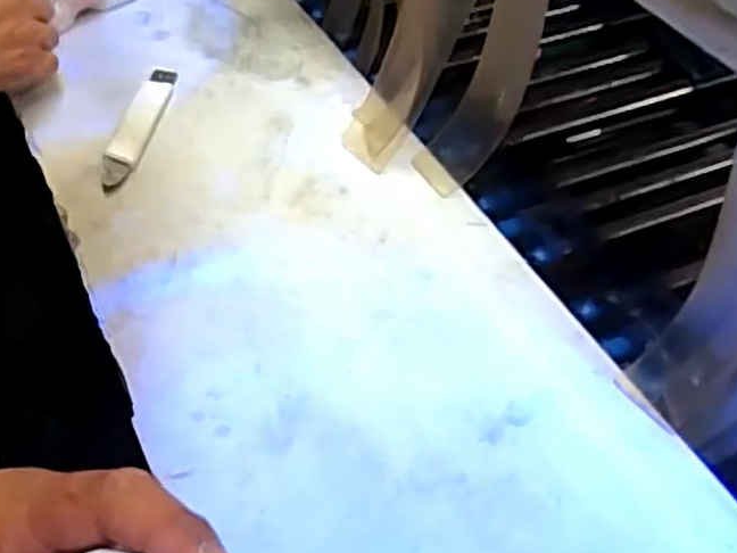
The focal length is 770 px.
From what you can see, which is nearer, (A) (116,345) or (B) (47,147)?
(A) (116,345)

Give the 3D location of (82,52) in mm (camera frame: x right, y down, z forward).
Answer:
(-275, -211, 748)

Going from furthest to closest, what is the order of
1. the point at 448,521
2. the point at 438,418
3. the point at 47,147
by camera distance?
1. the point at 47,147
2. the point at 438,418
3. the point at 448,521

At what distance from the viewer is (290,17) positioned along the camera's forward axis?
79.2 centimetres

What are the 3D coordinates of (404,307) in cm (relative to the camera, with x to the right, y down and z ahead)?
(2.3, 2.3, 53.4)

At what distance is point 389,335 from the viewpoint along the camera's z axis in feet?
1.697

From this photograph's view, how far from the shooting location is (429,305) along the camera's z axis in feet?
1.762

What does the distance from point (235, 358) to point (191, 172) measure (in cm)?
18.5

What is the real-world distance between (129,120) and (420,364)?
328 mm

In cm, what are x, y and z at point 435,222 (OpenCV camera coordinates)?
(4.7, -3.8, 59.8)

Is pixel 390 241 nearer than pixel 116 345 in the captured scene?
No

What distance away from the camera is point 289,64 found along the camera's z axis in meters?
0.741

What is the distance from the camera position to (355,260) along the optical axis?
55.9cm

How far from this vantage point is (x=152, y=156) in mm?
625

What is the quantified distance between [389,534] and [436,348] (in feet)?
0.445

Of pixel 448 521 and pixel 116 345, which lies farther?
pixel 116 345

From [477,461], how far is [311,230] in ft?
0.708

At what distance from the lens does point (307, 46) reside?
0.762 metres

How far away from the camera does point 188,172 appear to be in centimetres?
61.5

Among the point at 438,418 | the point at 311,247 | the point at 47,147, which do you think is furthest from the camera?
the point at 47,147

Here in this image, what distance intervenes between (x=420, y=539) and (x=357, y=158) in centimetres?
33.2

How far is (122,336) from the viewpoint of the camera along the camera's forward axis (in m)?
0.498

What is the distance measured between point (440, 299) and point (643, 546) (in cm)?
20.2
